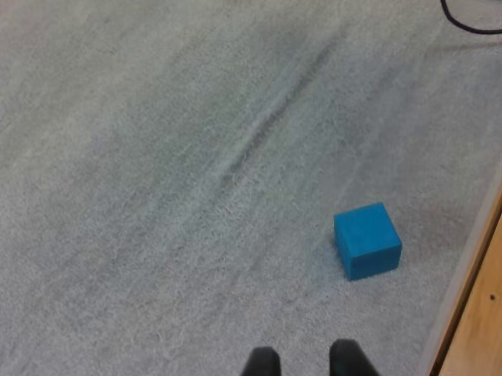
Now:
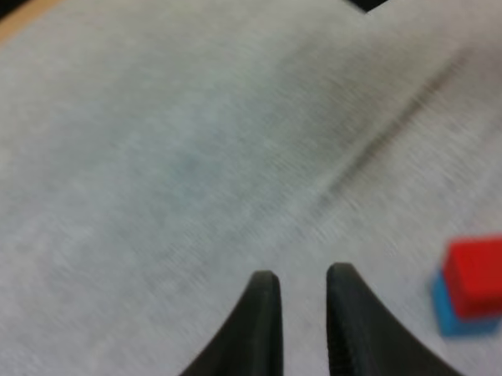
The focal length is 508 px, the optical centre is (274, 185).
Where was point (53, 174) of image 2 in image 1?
out of view
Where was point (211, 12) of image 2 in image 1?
out of view
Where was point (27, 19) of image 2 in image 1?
out of view
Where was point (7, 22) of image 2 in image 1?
out of view
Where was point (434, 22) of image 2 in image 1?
out of view
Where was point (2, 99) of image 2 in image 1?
out of view
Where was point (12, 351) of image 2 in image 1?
out of view
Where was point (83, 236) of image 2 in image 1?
out of view
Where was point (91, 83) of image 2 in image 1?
out of view
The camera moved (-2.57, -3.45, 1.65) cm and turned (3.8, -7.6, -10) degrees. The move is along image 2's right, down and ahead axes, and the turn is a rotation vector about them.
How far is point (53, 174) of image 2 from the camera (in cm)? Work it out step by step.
Match in image 1: out of view, so can't triangulate
Depth by eye ≈ 47.9 cm
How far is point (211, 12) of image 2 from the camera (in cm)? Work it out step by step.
Match in image 1: out of view, so can't triangulate
Depth by eye ≈ 62.0 cm
